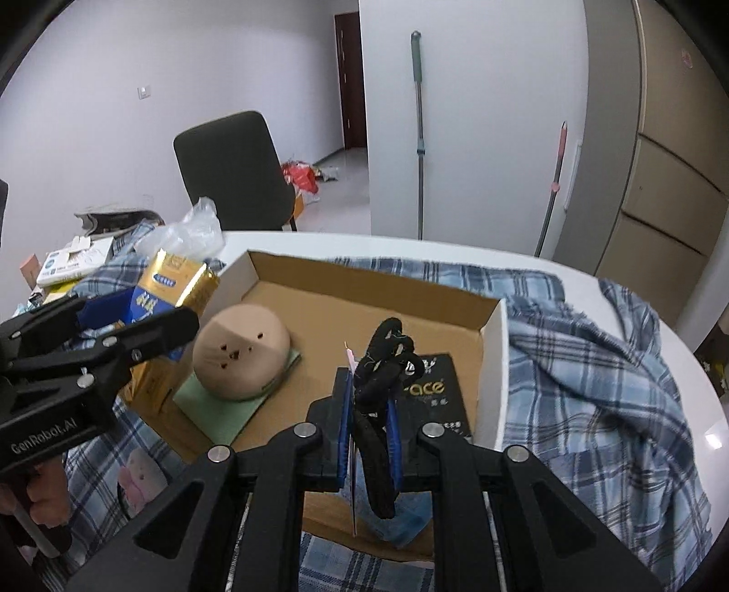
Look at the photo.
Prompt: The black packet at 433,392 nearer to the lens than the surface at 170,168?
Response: Yes

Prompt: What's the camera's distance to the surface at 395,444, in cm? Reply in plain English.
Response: Looking through the camera, the surface at 395,444 is about 7.7 cm away.

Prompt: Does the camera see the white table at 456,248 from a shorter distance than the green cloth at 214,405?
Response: No

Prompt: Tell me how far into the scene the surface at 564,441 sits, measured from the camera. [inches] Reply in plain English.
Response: In camera coordinates, the surface at 564,441 has a depth of 5.4 in.

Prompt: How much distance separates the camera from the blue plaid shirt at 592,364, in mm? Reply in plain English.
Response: The camera is separated from the blue plaid shirt at 592,364 by 159 mm.

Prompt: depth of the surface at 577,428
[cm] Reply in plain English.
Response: The depth of the surface at 577,428 is 14.3 cm.

